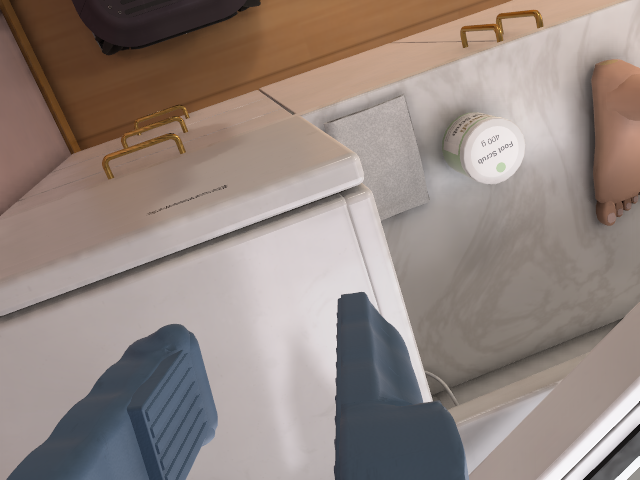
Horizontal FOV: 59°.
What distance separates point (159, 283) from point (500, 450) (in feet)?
1.171

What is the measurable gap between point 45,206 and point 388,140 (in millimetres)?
450

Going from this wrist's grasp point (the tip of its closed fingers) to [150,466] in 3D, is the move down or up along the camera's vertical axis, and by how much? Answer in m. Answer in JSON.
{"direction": "down", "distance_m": 0.024}

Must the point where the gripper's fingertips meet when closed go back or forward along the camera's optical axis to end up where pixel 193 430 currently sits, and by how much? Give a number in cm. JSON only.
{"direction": "back", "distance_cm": 2.1}

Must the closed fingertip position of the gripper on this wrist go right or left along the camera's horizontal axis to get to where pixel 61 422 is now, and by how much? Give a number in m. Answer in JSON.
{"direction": "left", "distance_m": 0.071}

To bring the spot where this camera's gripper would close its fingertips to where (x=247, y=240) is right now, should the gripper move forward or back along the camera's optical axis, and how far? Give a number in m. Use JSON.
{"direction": "forward", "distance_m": 0.270}

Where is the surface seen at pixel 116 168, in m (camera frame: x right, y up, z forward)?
(-0.352, 0.124, 0.988)

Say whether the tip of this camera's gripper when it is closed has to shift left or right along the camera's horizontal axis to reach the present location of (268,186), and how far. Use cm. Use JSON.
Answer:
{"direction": "left", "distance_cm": 4.9}

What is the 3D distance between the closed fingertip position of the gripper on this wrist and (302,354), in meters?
0.321

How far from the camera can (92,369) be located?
469 mm

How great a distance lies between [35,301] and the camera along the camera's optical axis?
44.5 centimetres

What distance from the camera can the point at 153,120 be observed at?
155.8 centimetres

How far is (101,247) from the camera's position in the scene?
442 mm

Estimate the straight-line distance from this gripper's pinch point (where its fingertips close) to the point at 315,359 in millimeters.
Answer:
325

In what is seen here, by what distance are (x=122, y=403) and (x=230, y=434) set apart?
39.5cm

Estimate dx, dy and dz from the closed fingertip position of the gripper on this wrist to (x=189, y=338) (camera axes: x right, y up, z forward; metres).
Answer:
(-0.049, 0.004, -0.013)

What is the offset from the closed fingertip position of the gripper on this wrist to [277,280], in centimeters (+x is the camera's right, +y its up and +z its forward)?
(-4.4, 0.1, 28.6)

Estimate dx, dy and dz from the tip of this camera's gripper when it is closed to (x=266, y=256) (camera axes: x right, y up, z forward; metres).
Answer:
(-0.052, 0.021, 0.277)

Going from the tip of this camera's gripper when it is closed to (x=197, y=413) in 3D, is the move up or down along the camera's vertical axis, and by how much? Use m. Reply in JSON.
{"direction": "down", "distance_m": 0.019}

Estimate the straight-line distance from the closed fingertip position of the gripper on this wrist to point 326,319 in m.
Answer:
0.309
